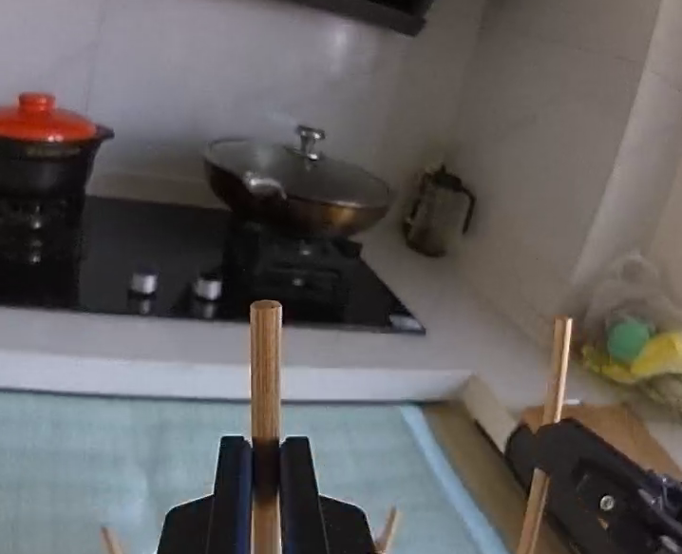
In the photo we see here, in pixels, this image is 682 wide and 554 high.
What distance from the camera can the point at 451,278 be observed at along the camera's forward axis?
3.866 ft

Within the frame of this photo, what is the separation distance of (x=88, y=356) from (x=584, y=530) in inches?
23.41

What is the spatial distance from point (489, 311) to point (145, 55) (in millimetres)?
802

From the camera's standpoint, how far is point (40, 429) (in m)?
0.546

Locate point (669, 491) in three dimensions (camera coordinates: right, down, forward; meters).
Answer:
(0.128, 0.078, 0.188)

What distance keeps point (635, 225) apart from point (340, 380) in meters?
0.623

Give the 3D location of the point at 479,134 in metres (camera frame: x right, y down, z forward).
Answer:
(0.301, -0.304, 1.215)

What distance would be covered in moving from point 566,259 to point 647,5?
0.468 meters

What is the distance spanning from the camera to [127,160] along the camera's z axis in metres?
1.088

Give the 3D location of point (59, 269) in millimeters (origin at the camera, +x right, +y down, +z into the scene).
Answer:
(-389, -13, 750)

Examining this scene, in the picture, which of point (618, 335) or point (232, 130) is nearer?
point (618, 335)

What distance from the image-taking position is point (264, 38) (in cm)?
108.6

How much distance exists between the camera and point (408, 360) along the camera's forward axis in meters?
0.811

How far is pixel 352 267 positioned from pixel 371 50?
1.655 ft

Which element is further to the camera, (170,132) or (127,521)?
(170,132)

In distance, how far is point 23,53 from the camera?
3.001 ft

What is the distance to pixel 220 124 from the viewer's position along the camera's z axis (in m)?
1.130

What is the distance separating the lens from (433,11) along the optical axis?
118.4 centimetres

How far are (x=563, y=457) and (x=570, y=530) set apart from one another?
0.508 meters

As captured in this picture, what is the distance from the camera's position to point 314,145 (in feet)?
3.046

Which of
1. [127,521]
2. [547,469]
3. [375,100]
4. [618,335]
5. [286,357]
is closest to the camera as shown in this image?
[547,469]

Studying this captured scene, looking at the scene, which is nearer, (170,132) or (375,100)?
(170,132)

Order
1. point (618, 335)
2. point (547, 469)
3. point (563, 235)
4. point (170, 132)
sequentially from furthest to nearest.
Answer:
point (170, 132) → point (563, 235) → point (618, 335) → point (547, 469)
